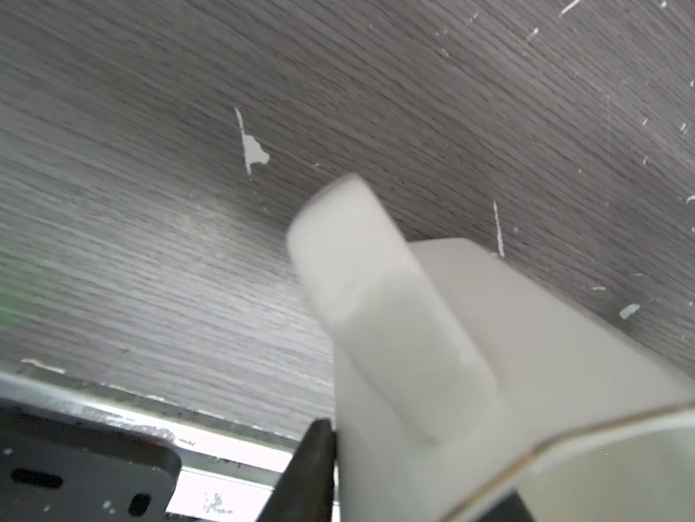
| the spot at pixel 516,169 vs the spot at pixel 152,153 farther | the spot at pixel 516,169 |
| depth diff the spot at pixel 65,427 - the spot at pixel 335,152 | 2 cm |
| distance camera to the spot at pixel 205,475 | 17 cm |
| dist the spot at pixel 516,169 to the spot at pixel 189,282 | 12 cm |
